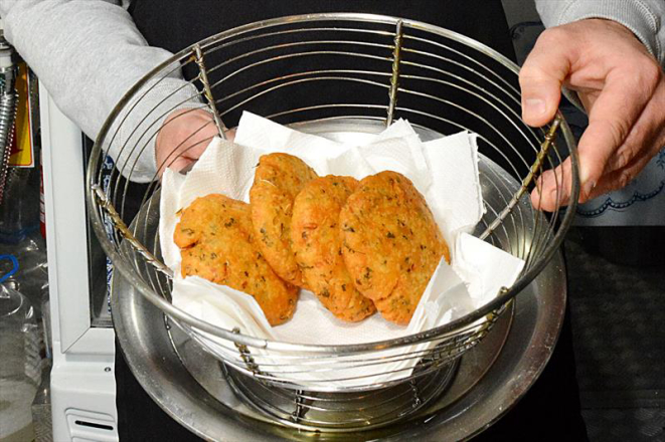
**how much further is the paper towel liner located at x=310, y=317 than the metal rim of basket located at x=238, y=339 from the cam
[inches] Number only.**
5.5

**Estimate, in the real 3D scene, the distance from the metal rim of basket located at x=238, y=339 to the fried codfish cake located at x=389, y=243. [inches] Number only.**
5.9

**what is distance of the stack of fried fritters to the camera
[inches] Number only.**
28.7

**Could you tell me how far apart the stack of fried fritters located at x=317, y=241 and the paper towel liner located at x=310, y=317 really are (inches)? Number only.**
2.3

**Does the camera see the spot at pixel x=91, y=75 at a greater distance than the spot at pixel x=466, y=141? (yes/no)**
yes

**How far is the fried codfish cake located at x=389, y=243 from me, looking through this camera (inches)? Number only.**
28.8

